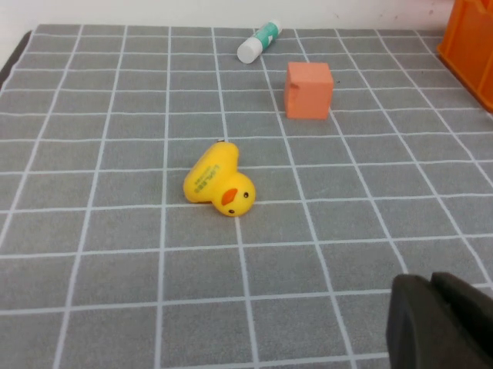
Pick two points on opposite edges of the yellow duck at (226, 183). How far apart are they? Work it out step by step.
Actual size: about 4.6 cm
Edges: (197, 161), (253, 203)
Apparent size = sqrt((253 - 197)^2 + (203 - 161)^2) = 70 px
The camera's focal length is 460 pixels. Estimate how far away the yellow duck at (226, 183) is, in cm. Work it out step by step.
Depth = focal length * actual size / apparent size = 460 * 4.6 / 70 = 30.2 cm
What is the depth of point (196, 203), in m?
0.325
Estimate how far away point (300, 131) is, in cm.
40.0
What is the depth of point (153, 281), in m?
0.272
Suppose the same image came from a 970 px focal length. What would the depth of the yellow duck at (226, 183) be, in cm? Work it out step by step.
Depth = focal length * actual size / apparent size = 970 * 4.6 / 70 = 63.7 cm
